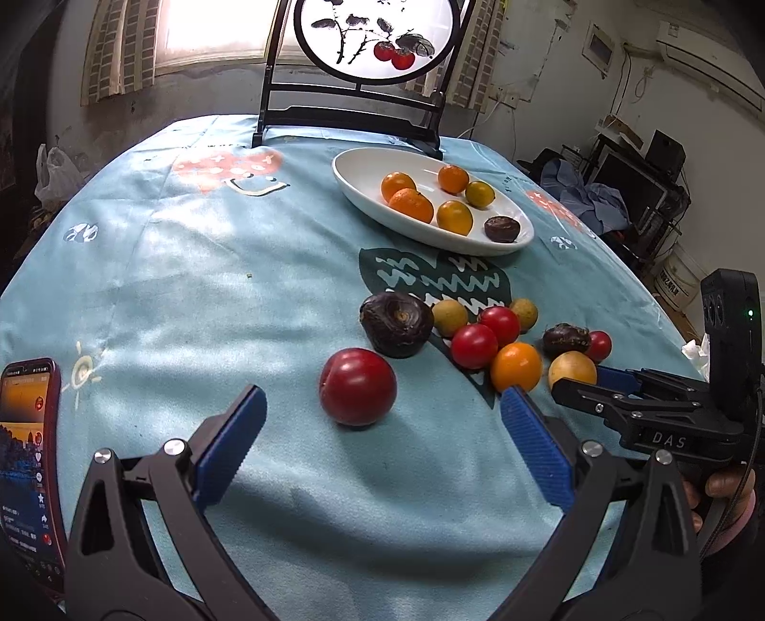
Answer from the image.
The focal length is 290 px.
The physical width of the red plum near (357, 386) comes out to 3.8 cm.
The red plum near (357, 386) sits 12.7 cm from the camera.
